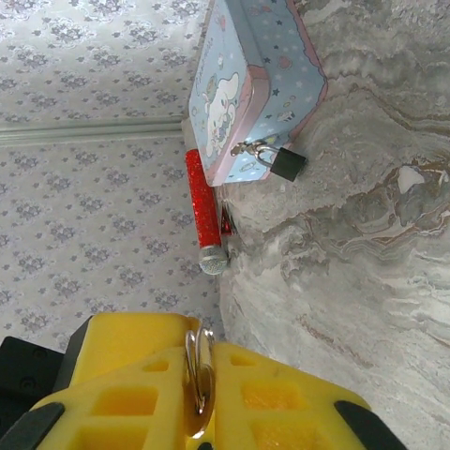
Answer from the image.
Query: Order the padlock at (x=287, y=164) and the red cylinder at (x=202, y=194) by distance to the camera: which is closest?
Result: the padlock
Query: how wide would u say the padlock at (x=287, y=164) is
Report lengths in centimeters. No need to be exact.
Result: 3 centimeters
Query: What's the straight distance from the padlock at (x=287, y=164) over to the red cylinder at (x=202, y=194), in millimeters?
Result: 298 millimeters
